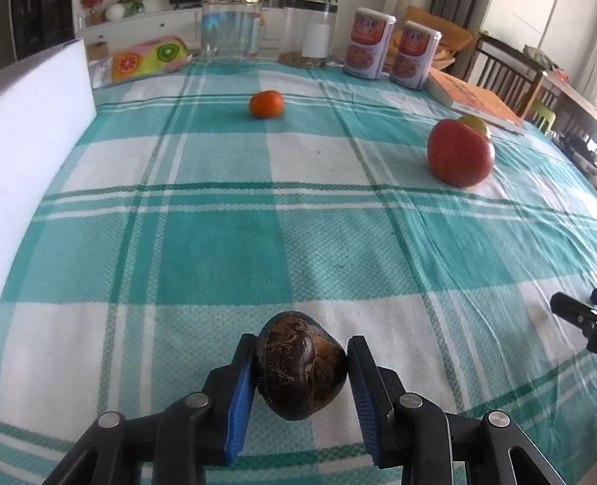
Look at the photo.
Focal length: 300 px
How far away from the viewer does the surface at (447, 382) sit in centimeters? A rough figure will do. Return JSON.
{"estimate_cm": 13}
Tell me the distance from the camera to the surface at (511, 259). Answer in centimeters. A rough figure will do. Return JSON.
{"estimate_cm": 21}
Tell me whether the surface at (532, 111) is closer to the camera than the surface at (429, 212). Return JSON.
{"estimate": false}
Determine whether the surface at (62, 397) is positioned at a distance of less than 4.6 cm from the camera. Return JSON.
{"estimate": false}
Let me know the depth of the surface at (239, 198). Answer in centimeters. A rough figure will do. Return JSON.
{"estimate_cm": 20}
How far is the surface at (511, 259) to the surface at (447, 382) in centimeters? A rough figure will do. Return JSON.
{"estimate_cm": 14}
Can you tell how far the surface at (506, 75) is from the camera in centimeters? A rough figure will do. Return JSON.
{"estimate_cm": 149}
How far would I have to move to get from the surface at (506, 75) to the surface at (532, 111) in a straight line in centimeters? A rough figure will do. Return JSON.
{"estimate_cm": 31}
